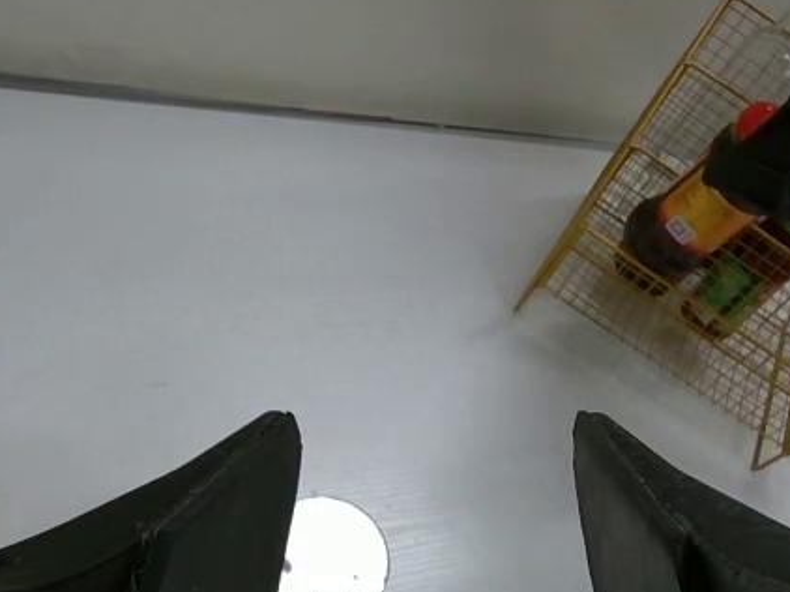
lateral delta fingertips to the silver-lidded jar @ 336,559
I need it in cm. Tell me briefly.
Roughly 4.6 centimetres to the left.
With 8.6 centimetres more along my pointing direction, would I still be short of the silver-lidded jar @ 336,559? Return a boolean.
false
